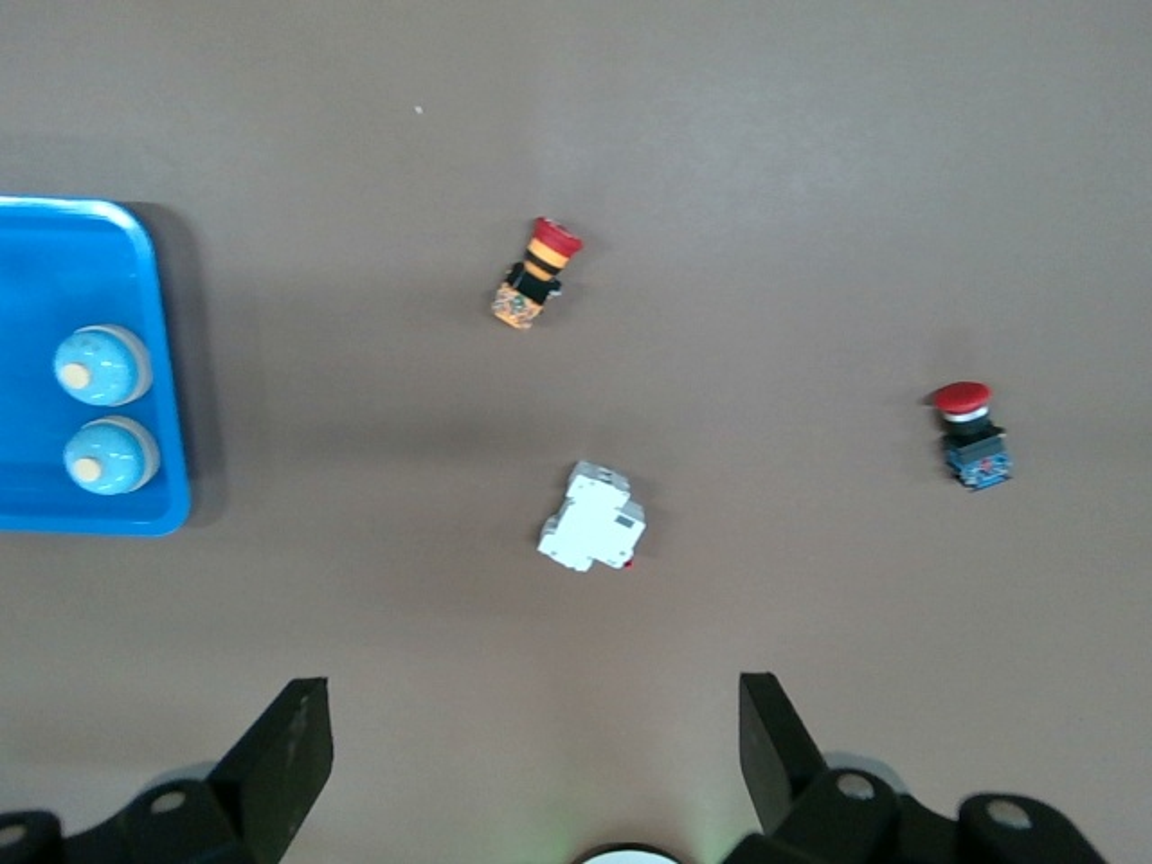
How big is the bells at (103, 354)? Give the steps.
Physical span ≈ 6.2 cm
Opposite edges: (103, 324), (103, 405)
Span in the image = 405 - 324 = 81 px
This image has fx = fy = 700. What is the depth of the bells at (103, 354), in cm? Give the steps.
Distance from the camera = focal length × physical span / span in the image = 700 × 6.2 / 81 = 53.6 cm
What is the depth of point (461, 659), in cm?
62.9
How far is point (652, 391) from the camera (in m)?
0.547
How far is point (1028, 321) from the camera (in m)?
0.519
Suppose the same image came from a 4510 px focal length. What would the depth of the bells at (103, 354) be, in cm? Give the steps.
Distance from the camera = focal length × physical span / span in the image = 4510 × 6.2 / 81 = 345.2 cm
